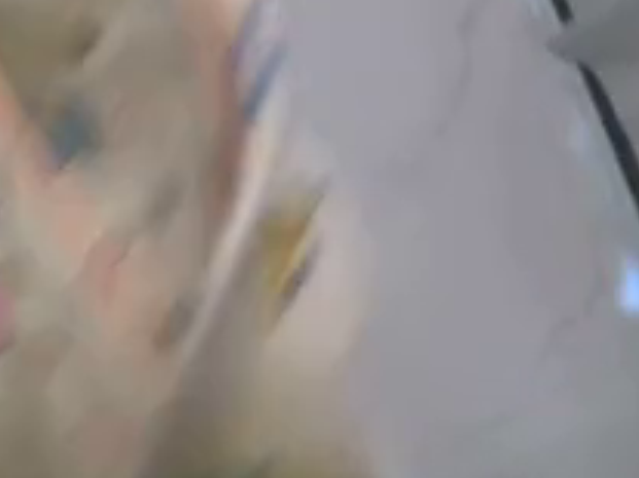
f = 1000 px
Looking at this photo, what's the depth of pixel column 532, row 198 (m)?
1.5

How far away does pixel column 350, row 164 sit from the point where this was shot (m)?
1.3

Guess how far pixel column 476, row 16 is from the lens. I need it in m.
1.5

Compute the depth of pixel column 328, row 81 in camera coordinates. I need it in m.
1.4

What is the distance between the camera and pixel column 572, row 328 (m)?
1.4

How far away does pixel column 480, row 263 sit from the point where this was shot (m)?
1.4

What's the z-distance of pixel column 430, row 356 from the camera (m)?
1.3

